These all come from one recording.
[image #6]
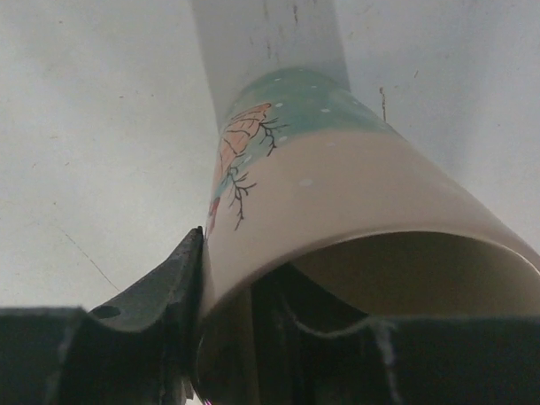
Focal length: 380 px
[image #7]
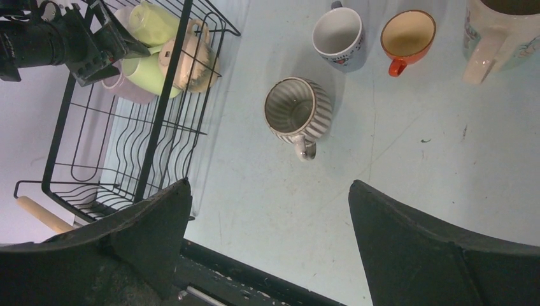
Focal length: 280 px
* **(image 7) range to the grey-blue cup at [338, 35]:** 0.40 metres
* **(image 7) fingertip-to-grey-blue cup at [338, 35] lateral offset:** 0.10 metres right
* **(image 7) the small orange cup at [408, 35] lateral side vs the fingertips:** right
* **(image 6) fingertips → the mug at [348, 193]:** 0.07 metres
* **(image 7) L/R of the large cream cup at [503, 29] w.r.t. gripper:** right
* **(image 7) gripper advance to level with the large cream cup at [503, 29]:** 0.16 metres
